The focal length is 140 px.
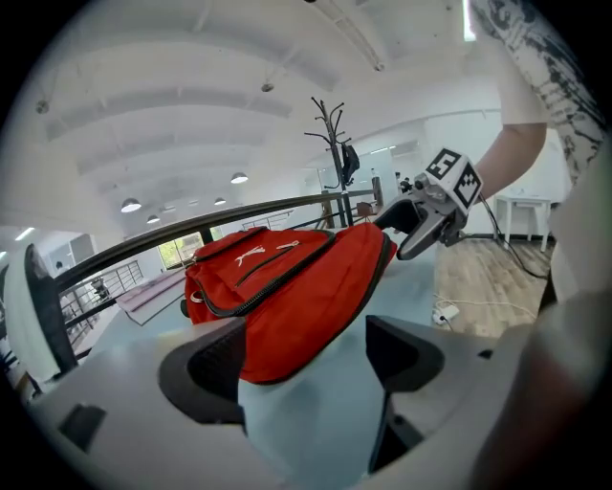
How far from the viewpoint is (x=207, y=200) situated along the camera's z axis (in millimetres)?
5970

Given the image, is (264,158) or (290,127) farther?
(264,158)

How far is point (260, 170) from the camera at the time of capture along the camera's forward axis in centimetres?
536.5

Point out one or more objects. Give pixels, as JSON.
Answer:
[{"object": "backpack", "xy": [287, 287]}]

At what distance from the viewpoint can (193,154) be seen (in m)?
3.416

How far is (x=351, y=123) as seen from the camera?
2636 mm

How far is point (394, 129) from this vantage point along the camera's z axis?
7.544 feet

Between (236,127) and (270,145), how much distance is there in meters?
1.430

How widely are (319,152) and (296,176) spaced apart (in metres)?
1.335

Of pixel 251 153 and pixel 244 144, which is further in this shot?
pixel 251 153

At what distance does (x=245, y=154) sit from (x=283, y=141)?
169.9 cm

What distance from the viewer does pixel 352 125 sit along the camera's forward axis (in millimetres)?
2649

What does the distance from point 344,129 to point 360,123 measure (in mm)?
422

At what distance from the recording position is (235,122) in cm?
294.9

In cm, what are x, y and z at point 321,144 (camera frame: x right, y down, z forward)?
(36.9, -271.9, 344.3)

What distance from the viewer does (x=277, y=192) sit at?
5487mm

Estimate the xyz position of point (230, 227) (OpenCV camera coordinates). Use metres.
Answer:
(-4.521, -1.055, 7.841)

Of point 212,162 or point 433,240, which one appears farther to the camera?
point 212,162
